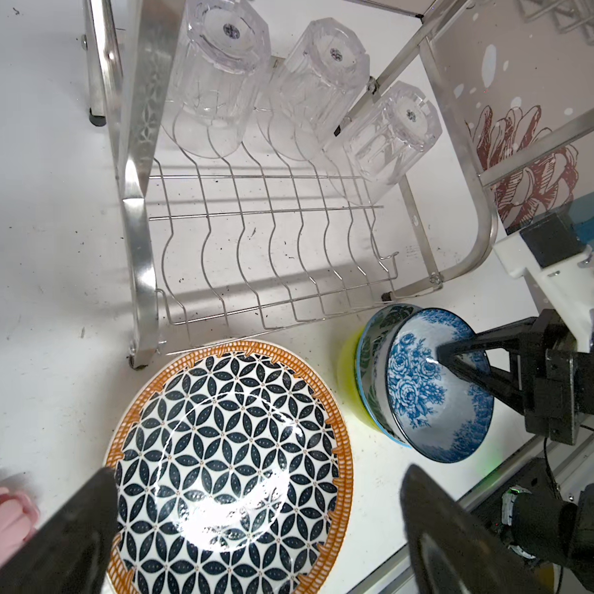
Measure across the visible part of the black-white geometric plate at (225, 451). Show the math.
Actual span ~ 19.5 cm
Edge pixels: (112, 467), (353, 467)
Apparent span = 353 - 112 = 241 px
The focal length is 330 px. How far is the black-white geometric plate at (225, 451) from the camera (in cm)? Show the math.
Distance = focal length * actual span / apparent span = 330 * 19.5 / 241 = 26.7 cm
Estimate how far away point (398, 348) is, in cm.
31.5
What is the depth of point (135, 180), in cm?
16.0
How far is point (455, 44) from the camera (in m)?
0.673
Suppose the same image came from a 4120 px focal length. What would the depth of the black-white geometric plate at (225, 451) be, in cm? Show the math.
Distance = focal length * actual span / apparent span = 4120 * 19.5 / 241 = 333.4 cm
